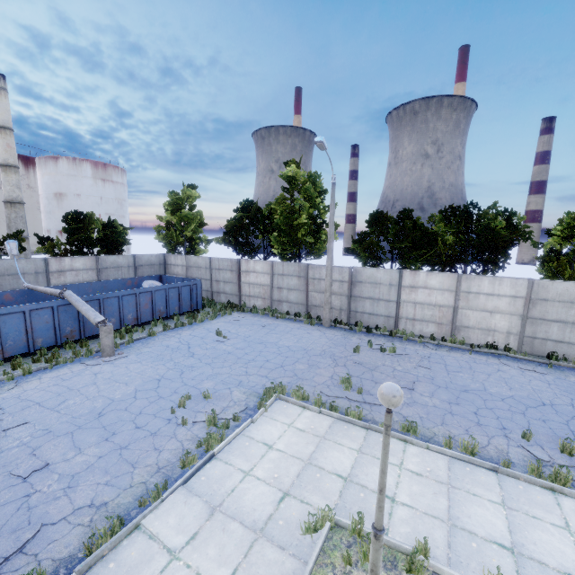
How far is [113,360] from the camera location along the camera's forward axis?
40.2 ft

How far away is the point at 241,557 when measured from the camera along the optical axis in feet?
15.8

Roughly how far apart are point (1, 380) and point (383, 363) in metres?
14.7

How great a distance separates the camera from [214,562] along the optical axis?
4.73 m

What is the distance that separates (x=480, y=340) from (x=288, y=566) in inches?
572

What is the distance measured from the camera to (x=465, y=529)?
17.7ft

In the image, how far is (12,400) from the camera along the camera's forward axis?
9.16 metres

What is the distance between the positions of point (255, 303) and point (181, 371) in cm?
1075

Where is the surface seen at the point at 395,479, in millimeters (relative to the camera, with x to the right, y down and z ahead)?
(2443, 4329, 6488)

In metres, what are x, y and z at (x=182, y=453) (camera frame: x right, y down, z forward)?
(-2.59, 4.10, 7.11)

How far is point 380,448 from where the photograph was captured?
7.44m

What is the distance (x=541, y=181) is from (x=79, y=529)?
4181 inches

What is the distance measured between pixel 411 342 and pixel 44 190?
58372mm

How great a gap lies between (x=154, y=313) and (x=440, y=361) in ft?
51.6

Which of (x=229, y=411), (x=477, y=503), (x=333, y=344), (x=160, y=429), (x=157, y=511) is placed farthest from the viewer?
(x=333, y=344)

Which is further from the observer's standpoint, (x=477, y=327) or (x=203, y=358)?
(x=477, y=327)

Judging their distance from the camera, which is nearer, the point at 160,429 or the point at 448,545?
the point at 448,545

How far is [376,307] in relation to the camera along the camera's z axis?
57.1 ft

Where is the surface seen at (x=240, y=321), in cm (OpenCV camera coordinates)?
(-305, 218, 1859)

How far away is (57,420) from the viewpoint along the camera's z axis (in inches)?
324

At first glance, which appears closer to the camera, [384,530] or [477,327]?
[384,530]

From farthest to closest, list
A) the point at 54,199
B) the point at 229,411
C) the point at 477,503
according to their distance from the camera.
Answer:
1. the point at 54,199
2. the point at 229,411
3. the point at 477,503

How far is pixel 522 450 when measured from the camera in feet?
24.6
